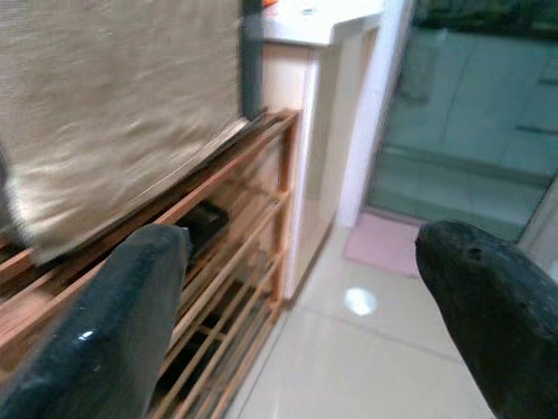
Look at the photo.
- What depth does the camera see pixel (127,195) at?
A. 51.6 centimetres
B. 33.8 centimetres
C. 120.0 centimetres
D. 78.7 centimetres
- B
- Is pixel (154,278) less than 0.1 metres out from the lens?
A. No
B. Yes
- B
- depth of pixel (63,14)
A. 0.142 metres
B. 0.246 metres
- B
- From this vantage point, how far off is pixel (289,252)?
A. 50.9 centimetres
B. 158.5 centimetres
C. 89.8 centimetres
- C
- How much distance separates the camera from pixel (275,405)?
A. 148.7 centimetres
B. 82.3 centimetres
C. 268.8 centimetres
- B
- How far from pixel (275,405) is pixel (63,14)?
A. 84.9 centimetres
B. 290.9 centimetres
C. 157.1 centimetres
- A
